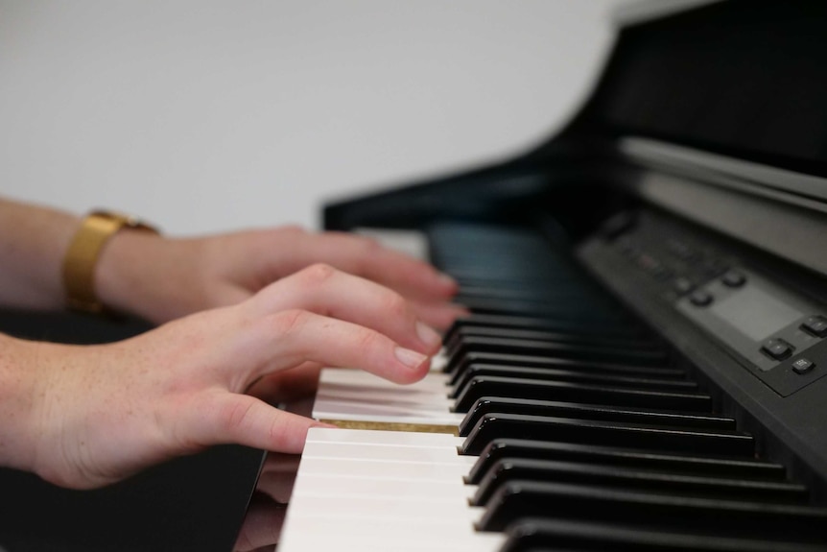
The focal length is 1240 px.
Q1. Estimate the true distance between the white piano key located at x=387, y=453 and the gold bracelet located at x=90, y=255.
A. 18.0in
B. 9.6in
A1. B.

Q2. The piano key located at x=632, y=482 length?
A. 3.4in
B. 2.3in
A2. A.

